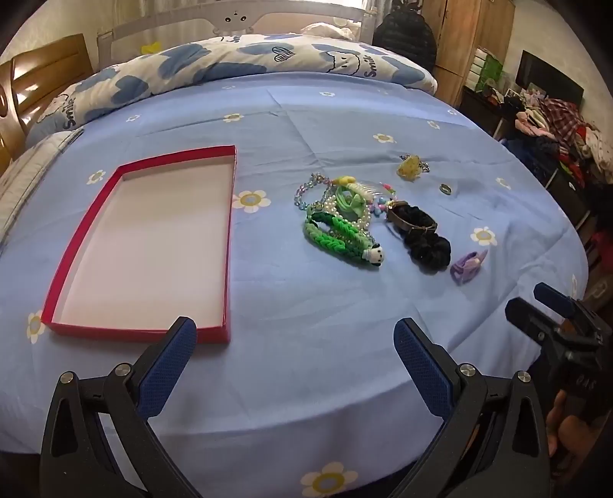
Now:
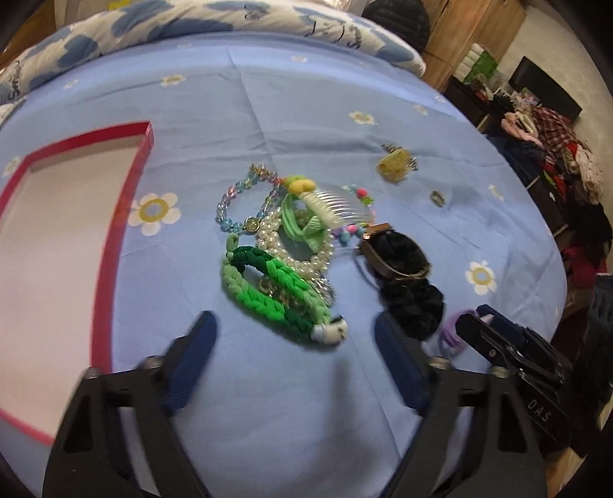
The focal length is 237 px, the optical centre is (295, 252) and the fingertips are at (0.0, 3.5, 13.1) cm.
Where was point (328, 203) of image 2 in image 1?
[364, 188]
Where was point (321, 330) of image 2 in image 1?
[367, 251]
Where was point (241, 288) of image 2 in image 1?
[318, 234]
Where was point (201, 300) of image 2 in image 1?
[292, 244]
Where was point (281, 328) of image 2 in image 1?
[343, 255]
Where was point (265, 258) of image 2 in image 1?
[331, 216]
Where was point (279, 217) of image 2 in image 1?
[335, 200]
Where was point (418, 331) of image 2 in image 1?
[431, 260]
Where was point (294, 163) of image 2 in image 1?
[339, 172]
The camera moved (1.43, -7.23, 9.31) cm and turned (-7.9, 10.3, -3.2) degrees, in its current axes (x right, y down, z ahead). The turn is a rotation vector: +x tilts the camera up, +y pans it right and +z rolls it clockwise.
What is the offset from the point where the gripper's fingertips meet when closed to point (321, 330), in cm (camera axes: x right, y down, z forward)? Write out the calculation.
Match in image 1: (367, 251)
Lens distortion: small
Without the rotation = (367, 251) rotated by (7.9, -10.3, 3.2) degrees = (324, 221)
Parallax in y = 221 − 330 = -109 px
Pixels from centre = 221 − 252 = -31 px
Depth = (focal length × move down − pixels from centre × move ahead) / parallax = (237 × (-7.23) − (-31) × 9.31) / (-109) = (-1713.51 − (-288.61)) / (-109) = -1424.9 / (-109) = 13.1 cm
Right of the camera = (x − centre x) × depth / focal length = (321 − 295) × 13.1 / 237 = 1.4 cm
Down from the camera = (y − centre y) × depth / focal length = (330 − 252) × 13.1 / 237 = 4.3 cm
From the fingertips = (right, down, depth) − fingertips = (1.4, 4.3, 13.1) − (0.0, 3.5, 13.1) = (1.4, 0.8, 0.0) cm
Between the fingers? yes
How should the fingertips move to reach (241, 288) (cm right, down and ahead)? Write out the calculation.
Match in image 1: (318, 234)
Lens distortion: small
Without the rotation = (318, 234) rotated by (7.9, -10.3, 3.2) degrees = (277, 201)
Parallax in y = 201 − 288 = -87 px
Pixels from centre = 201 − 252 = -51 px
Depth = (focal length × move down − pixels from centre × move ahead) / parallax = (237 × (-7.23) − (-51) × 9.31) / (-87) = (-1713.51 − (-474.81)) / (-87) = -1238.7 / (-87) = 14.2 cm
Right of the camera = (x − centre x) × depth / focal length = (241 − 295) × 14.2 / 237 = -3.2 cm
Down from the camera = (y − centre y) × depth / focal length = (288 − 252) × 14.2 / 237 = 2.2 cm
From the fingertips = (right, down, depth) − fingertips = (-3.2, 2.2, 14.2) − (0.0, 3.5, 13.1) = (-3.2, -1.3, 1.1) cm
Between the fingers? no
